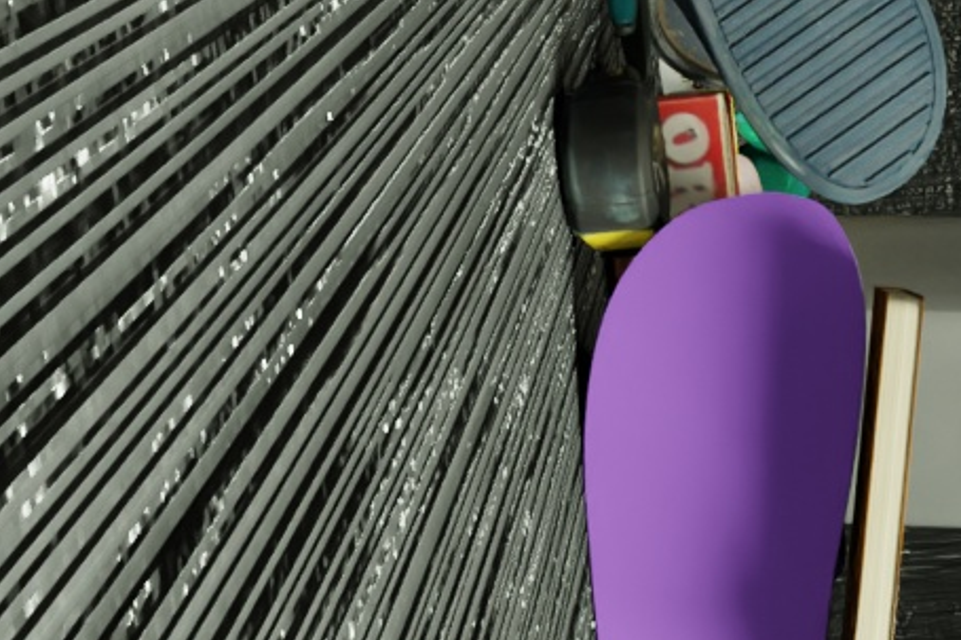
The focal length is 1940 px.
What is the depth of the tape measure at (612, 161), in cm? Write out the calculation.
Edge pixels: (601, 72), (621, 251)
Actual size ≈ 7.3 cm
Size in the image = √((621 − 601)² + (251 − 72)²) = 180 px
Depth = focal length × actual size / size in the image = 1940 × 7.3 / 180 = 78.7 cm
